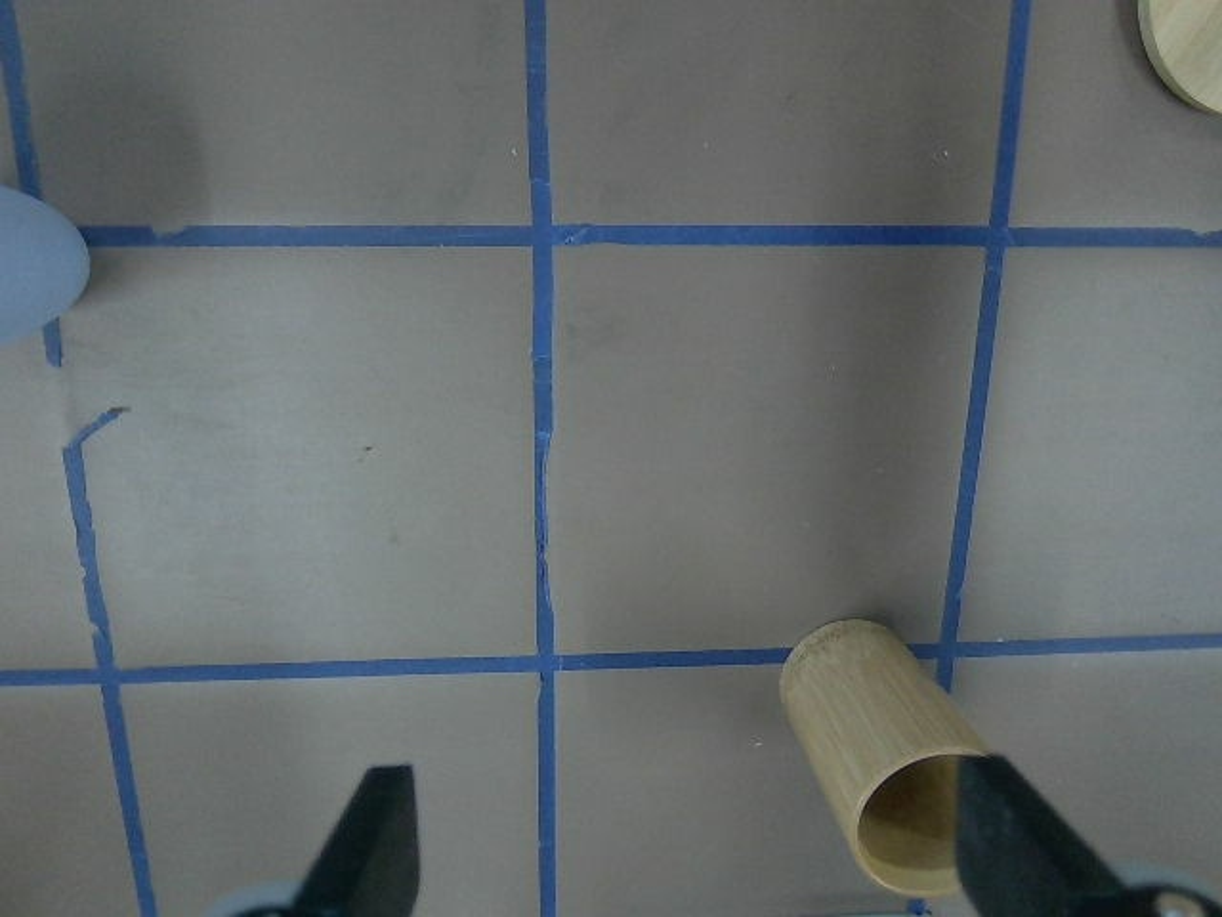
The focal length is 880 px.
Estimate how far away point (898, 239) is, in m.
0.46
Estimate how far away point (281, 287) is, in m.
0.45
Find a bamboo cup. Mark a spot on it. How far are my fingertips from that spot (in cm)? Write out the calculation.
Where the fingertips would meet: at (681, 784), depth ≈ 16.0 cm
Bamboo cup: at (884, 736), depth ≈ 41.6 cm
Forward = object depth - fingertip depth = 41.6 - 16.0 = 25.6 cm
Right of the fingertips ≈ 11.3 cm
Down from the fingertips ≈ 7.4 cm
Total distance = sqrt(forward^2 + right^2 + down^2) = sqrt(25.6^2 + 11.3^2 + 7.4^2) = 28.9 cm
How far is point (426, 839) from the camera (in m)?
0.54
